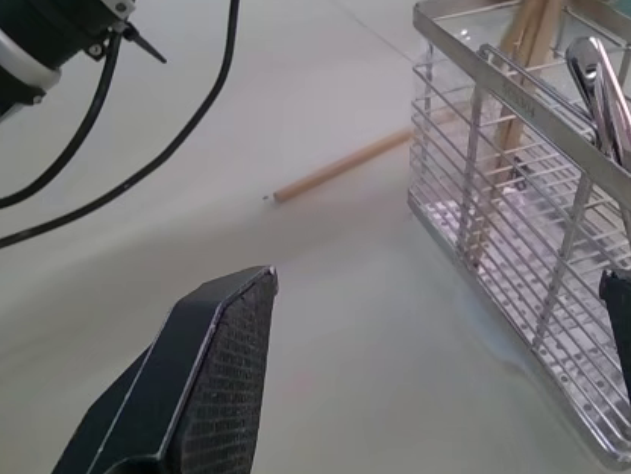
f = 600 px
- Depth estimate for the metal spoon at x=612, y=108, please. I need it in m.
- That's 0.194 m.
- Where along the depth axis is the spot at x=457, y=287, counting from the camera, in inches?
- About 13.3 in from the camera.
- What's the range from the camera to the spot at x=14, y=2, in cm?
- Looks like 25.6 cm.
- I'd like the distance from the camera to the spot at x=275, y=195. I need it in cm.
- 40.4 cm or so.
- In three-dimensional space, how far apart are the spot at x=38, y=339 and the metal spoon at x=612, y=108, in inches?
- Just about 11.8 in.
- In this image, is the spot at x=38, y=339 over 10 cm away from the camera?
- Yep.
